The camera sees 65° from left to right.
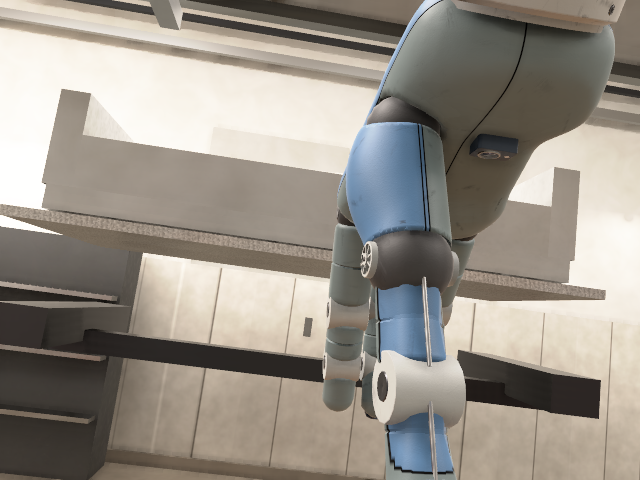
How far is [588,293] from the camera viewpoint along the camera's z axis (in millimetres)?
2025

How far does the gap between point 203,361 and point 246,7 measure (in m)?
1.544

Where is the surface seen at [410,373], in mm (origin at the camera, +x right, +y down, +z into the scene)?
(35, 52, 193)

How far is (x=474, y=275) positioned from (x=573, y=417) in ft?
9.377

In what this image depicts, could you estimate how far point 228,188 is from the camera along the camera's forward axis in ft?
6.745

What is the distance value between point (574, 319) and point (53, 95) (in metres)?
4.712

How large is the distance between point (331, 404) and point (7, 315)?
1872 mm

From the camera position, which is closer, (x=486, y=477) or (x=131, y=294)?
(x=131, y=294)

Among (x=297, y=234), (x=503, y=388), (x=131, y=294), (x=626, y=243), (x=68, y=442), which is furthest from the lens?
(x=626, y=243)

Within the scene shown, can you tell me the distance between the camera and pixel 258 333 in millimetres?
3949

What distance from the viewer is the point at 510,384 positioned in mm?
2301

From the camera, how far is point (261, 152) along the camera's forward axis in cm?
414.6

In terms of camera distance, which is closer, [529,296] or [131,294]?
[529,296]

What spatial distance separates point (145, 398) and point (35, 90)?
8.708 feet

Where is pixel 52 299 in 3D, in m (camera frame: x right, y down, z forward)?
(-1.837, 0.409, 3.421)

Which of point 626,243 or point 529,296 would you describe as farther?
point 626,243

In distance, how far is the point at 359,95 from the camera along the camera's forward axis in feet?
14.185

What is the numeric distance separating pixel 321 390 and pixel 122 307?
1.825 m

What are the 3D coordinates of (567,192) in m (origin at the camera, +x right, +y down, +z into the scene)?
(1.083, -0.208, 2.180)

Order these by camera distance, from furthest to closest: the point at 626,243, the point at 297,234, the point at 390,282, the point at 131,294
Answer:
the point at 626,243 > the point at 131,294 > the point at 297,234 > the point at 390,282

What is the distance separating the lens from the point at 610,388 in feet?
13.558

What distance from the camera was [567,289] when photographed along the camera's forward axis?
6.626 ft

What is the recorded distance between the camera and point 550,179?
2206 mm
